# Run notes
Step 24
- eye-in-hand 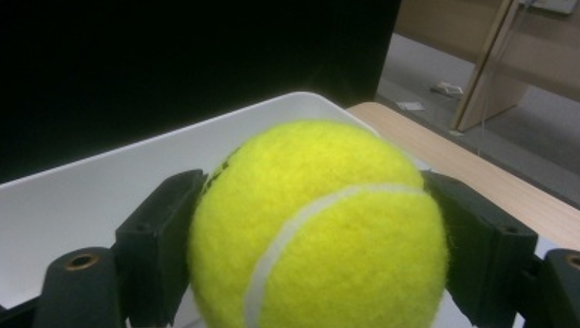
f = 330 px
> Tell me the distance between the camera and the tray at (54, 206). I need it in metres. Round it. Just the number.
0.20
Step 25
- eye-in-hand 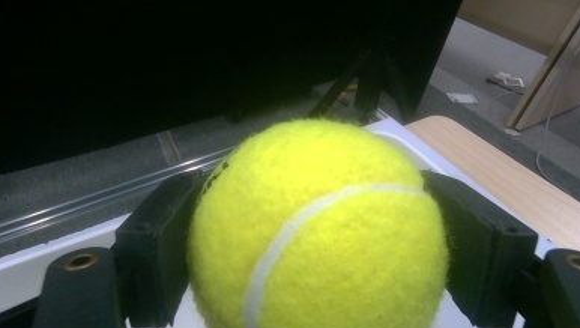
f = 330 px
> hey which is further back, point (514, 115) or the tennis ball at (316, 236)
point (514, 115)
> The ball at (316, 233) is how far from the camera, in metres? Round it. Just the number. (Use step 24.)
0.06
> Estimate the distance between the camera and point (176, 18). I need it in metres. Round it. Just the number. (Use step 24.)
0.98
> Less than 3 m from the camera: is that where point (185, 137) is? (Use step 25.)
yes
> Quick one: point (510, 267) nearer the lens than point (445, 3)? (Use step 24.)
yes
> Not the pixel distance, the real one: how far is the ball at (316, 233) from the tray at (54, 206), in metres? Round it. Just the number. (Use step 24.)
0.22
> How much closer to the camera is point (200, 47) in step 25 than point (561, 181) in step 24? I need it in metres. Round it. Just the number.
0.38
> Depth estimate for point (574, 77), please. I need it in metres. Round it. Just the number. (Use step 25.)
1.41
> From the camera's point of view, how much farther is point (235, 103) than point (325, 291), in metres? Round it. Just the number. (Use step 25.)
1.20
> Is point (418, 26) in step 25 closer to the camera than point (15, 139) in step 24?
no
